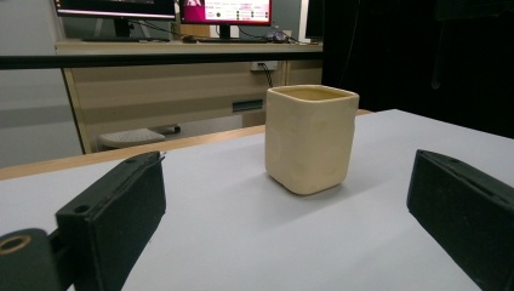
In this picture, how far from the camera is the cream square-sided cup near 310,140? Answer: 26.3 cm
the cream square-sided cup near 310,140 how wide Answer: 10.0 cm
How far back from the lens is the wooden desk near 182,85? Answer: 139.8 cm
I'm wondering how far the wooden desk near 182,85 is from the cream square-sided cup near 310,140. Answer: 126.2 cm
